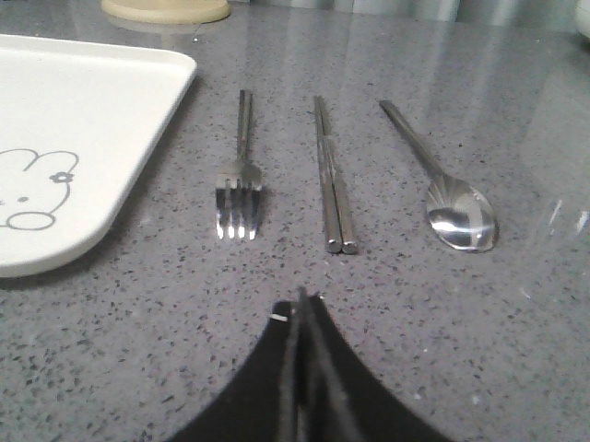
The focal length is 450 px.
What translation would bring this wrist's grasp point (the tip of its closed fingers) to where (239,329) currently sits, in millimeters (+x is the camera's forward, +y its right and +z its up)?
(55, -23, -13)

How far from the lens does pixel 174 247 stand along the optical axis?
0.206 m

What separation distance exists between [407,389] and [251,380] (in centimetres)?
9.8

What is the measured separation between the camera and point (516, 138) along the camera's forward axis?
334 millimetres

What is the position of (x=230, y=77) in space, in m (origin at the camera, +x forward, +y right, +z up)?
(0.387, -0.052, 0.113)

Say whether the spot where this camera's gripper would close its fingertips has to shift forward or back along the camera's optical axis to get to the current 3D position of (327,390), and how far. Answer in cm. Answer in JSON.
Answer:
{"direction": "back", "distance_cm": 4.3}

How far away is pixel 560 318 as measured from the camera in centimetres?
19.1

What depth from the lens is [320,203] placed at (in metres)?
0.246

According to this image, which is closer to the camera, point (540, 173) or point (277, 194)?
point (277, 194)

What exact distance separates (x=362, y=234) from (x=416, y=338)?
0.064 metres

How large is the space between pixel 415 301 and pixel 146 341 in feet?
0.354

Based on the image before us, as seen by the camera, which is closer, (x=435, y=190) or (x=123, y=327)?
(x=123, y=327)

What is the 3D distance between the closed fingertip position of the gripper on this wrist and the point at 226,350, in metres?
0.057

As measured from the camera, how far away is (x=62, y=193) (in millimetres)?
230

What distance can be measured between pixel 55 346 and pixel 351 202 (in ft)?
0.508

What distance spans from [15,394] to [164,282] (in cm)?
6.3

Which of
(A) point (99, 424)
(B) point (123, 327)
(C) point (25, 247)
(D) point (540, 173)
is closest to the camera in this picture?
(A) point (99, 424)

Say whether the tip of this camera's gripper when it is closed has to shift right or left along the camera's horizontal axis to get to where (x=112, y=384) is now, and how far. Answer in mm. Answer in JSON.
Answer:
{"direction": "left", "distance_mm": 62}

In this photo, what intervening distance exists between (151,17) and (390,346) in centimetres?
46.3

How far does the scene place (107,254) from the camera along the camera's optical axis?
198 millimetres

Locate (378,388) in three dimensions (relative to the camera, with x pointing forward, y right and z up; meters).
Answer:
(0.075, 0.014, -0.029)

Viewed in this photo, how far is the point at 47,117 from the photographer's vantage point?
294mm

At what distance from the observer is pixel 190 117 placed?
12.52 inches

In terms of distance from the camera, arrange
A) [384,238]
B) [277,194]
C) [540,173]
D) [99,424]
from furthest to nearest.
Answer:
[540,173]
[277,194]
[384,238]
[99,424]

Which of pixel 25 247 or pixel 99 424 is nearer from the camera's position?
pixel 99 424

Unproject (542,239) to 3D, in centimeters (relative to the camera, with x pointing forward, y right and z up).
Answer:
(23.5, 12.9, -1.5)

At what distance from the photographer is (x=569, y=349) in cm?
17.8
